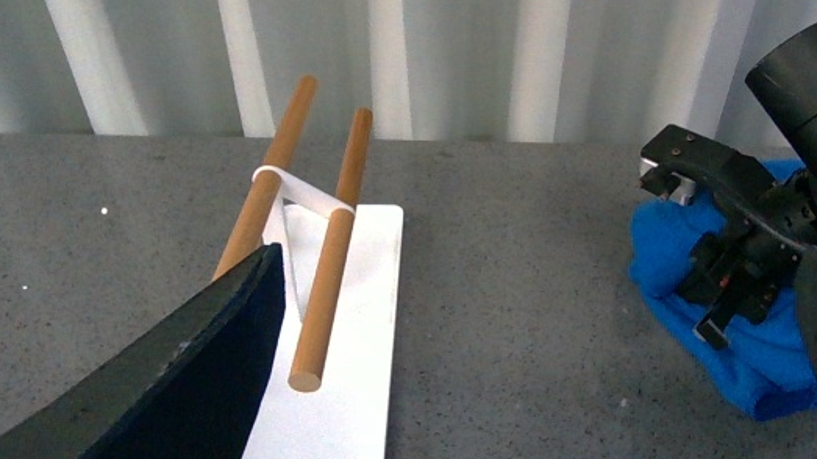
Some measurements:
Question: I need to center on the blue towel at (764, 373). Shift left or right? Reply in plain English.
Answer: Right, no doubt.

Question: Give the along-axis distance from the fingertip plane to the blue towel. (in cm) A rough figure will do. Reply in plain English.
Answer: 16 cm ahead.

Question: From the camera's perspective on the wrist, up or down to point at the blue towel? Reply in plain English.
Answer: Head down to aim at the blue towel.

